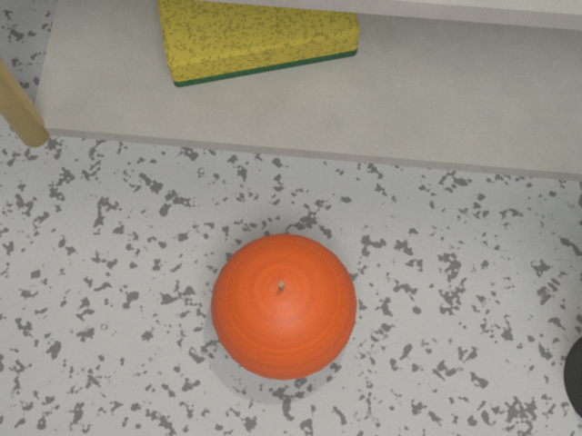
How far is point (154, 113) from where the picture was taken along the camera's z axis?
1.651 feet

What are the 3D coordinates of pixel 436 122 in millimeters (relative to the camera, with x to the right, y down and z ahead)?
(85, -56, 497)

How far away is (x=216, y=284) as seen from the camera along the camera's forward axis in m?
0.429

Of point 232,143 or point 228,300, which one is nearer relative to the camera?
point 228,300

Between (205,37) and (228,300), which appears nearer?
(228,300)

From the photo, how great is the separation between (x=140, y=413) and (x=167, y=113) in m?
0.172

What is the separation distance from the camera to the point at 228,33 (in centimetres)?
48.8

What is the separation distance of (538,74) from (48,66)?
29.2cm

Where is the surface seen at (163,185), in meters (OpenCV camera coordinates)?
(-0.075, -0.019, 0.500)

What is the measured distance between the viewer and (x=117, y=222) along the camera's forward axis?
0.493m

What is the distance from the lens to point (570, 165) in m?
0.486

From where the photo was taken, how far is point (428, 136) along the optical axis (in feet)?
1.621

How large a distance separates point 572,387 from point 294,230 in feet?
0.562

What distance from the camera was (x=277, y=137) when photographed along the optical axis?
496 millimetres

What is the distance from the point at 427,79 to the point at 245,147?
115mm

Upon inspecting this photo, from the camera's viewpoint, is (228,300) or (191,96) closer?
(228,300)

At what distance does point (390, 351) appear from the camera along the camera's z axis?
0.465 metres

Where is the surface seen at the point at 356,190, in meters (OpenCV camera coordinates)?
(0.038, -0.016, 0.496)

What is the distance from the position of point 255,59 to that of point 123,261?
13.8cm

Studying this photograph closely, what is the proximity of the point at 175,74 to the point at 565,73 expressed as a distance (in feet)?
0.749

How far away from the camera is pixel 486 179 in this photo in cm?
49.7
